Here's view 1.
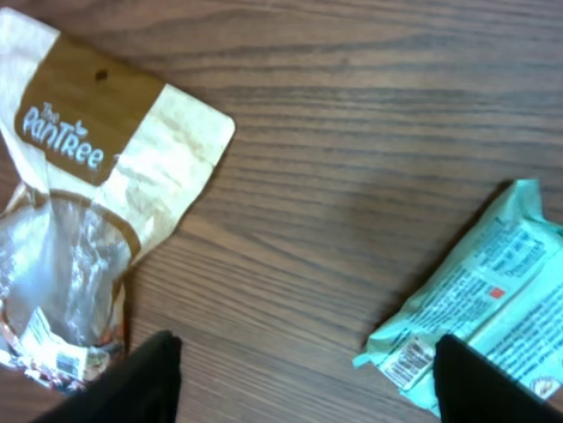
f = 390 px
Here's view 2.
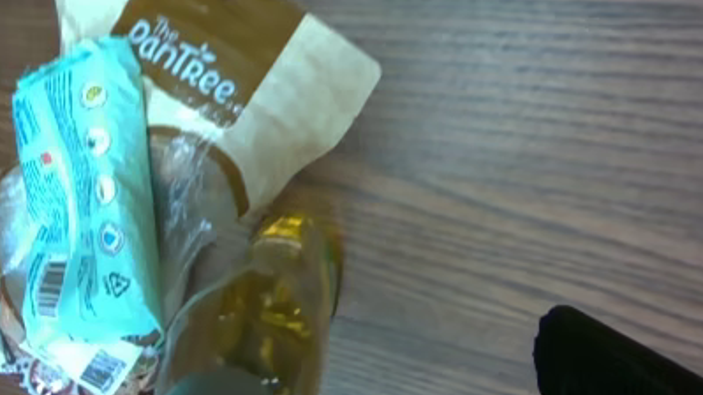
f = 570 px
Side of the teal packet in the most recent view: left.
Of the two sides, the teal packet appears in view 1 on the right.
